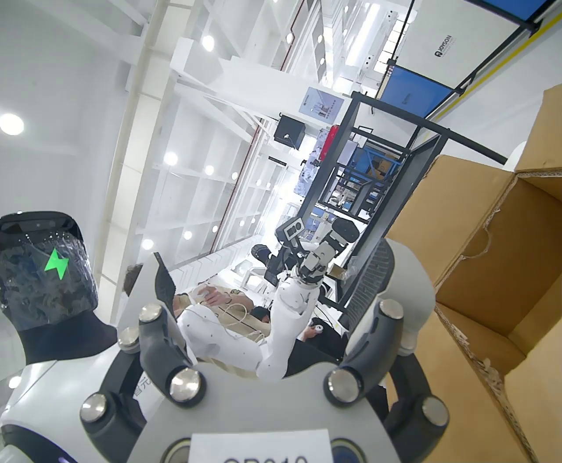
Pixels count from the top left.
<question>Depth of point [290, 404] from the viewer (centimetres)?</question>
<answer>roughly 5.7 centimetres</answer>
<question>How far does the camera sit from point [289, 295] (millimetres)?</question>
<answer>roughly 532 millimetres</answer>
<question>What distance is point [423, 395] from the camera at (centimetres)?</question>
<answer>roughly 6.7 centimetres</answer>
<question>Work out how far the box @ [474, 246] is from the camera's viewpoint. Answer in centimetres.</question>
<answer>roughly 32.2 centimetres</answer>
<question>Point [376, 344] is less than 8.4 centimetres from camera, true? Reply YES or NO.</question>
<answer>YES</answer>
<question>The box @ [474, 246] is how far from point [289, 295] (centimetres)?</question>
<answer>roughly 37.8 centimetres</answer>
